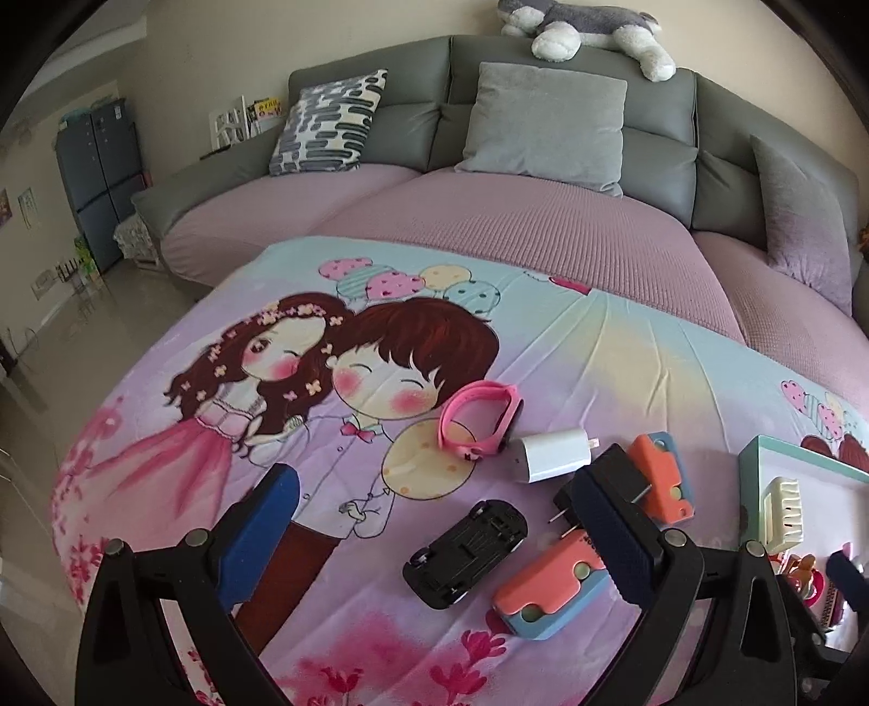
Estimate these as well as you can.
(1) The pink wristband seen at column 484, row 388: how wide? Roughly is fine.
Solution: 5 centimeters.
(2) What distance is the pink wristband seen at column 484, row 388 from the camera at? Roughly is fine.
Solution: 24 centimeters.
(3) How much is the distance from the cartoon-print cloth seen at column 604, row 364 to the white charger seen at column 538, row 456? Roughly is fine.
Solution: 14 centimeters.
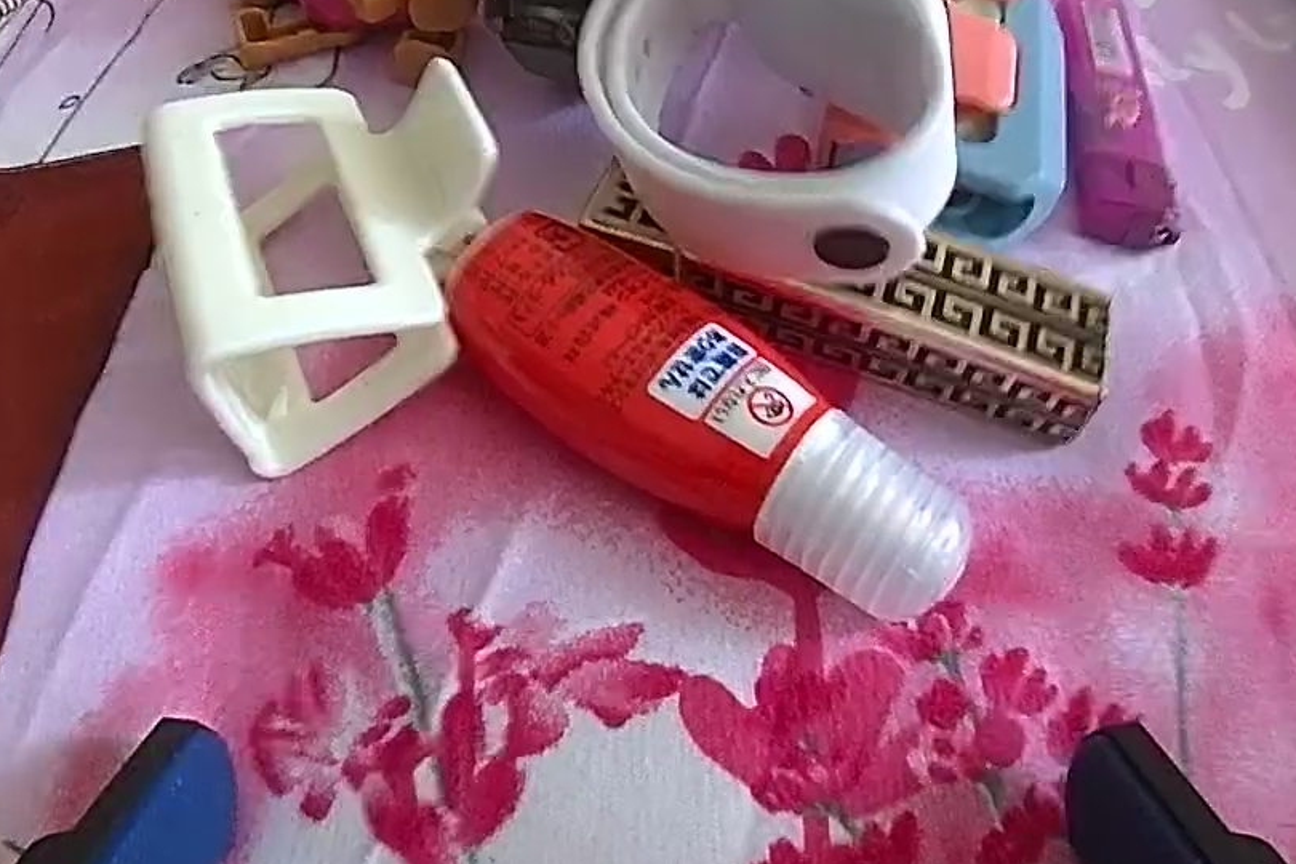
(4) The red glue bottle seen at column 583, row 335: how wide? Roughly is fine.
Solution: 2 centimeters.
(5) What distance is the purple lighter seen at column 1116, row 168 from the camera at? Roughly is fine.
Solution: 16 centimeters.
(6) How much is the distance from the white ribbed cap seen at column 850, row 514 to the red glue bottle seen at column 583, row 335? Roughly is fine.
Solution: 4 centimeters.
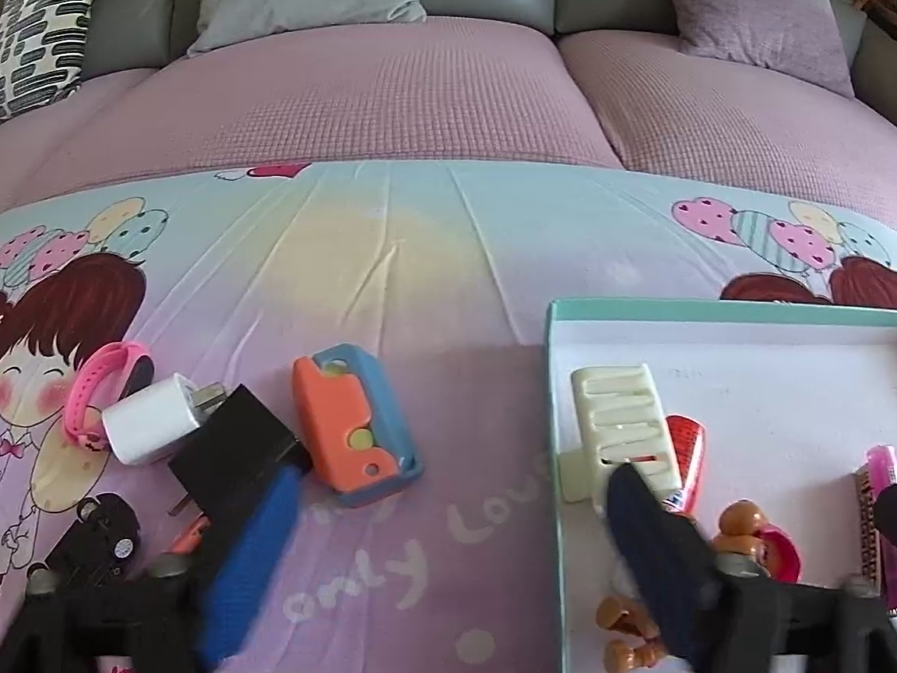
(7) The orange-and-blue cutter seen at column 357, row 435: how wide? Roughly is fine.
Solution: 4 centimeters.
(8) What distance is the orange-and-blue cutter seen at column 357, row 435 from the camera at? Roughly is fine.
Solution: 19 centimeters.
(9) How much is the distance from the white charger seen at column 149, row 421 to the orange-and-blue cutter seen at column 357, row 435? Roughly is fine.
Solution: 9 centimeters.
